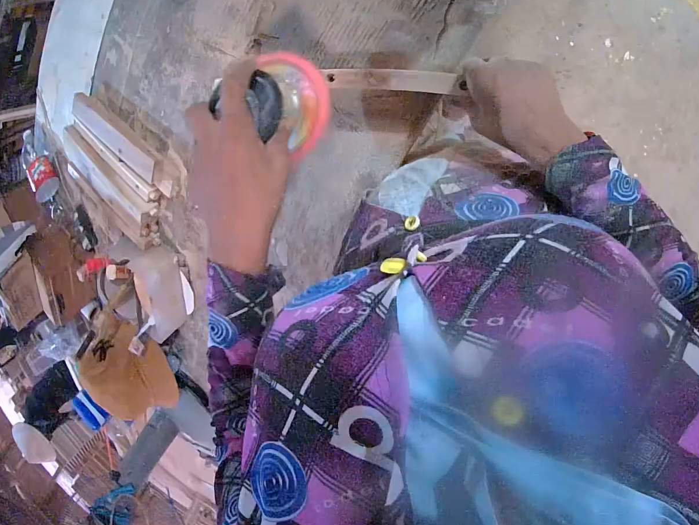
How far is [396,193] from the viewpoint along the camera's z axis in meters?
0.30

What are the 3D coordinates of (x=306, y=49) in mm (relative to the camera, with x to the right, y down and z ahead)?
(-62, -241, 359)

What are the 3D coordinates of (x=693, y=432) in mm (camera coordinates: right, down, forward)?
(135, 73, 82)

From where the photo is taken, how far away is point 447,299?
155 millimetres

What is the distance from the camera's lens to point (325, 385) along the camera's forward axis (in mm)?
162

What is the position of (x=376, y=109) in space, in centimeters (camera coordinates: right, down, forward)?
(2.3, -16.5, 36.3)

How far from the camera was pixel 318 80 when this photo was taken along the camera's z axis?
0.32 metres

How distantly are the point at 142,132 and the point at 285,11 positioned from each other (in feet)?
1.11

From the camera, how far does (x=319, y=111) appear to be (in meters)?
0.33

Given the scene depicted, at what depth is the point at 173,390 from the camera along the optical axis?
68.8 cm

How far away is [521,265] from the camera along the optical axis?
14.9 cm

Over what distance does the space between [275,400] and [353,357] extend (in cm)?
5.4

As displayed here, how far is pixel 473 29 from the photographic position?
284 mm

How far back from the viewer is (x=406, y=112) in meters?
0.35

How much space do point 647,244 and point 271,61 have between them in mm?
385
